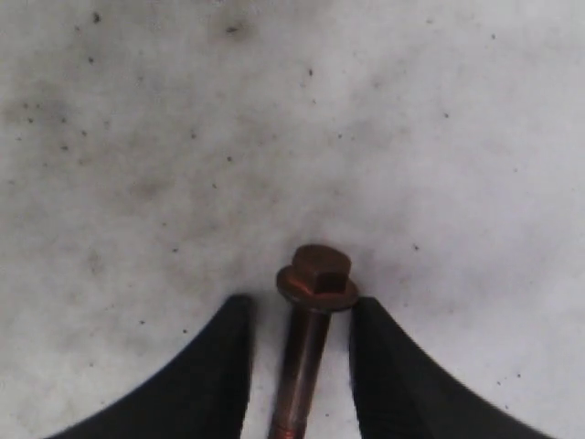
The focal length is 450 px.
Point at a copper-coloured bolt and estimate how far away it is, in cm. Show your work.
Location: (308, 347)
Edge pixels: (311, 406), (319, 245)
Size in pixels = √((319 - 311)² + (406 - 245)²) = 161 px
True size ≈ 4.3 cm
Distance from the camera = focal length × true size / size in pixels = 450 × 4.3 / 161 = 12.0 cm
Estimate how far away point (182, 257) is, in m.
0.11
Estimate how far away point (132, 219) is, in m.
0.11
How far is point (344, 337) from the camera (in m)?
0.13
